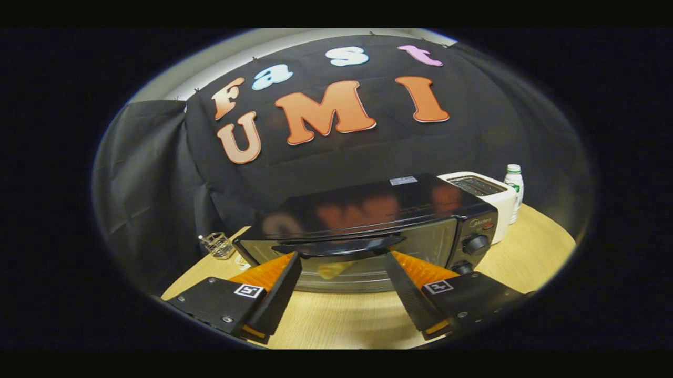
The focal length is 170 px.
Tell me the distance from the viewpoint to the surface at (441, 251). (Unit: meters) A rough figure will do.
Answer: About 0.17 m
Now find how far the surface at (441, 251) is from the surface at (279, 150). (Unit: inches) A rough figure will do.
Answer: About 30 in
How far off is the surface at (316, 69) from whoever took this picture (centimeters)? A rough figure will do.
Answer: About 56 cm
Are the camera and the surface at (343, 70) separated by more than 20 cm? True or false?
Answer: True
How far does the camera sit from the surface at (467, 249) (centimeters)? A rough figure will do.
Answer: About 15 cm
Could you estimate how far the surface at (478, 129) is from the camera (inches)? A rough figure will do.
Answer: About 22 in
